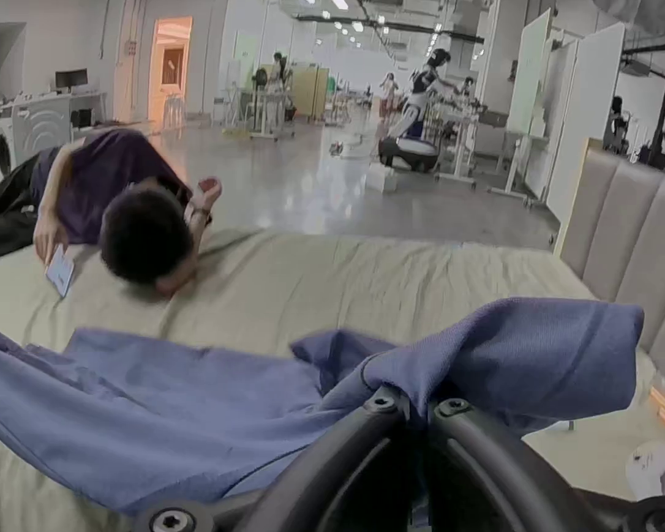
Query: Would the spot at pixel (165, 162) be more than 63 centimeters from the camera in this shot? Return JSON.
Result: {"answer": true}
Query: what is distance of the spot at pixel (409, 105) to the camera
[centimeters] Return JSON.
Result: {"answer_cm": 366.5}
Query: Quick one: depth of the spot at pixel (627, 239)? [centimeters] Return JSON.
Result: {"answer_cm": 55.6}
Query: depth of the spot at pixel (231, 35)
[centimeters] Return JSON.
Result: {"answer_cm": 590.2}
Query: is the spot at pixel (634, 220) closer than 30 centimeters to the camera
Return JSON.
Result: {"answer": false}
